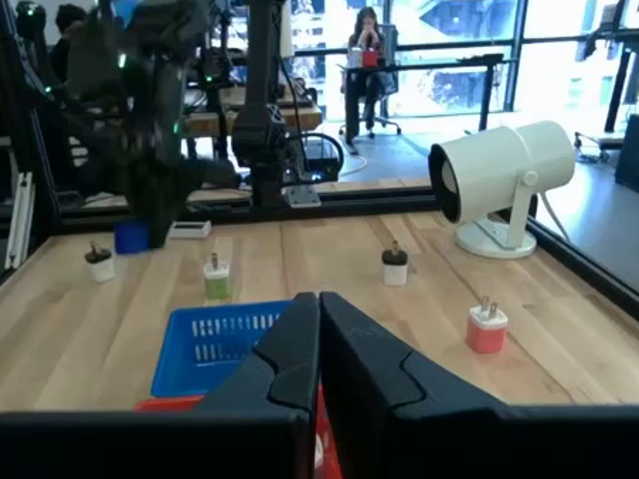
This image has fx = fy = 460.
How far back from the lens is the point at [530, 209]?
67.3 cm
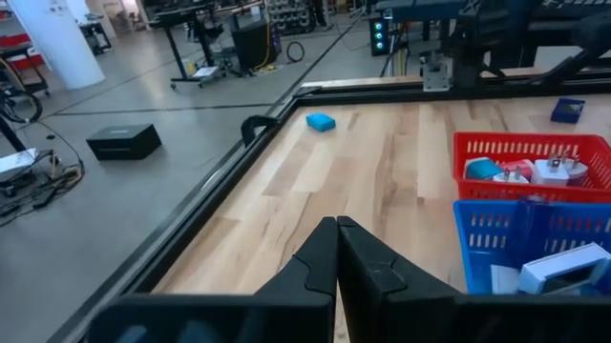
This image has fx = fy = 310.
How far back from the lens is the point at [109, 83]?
479.1 cm
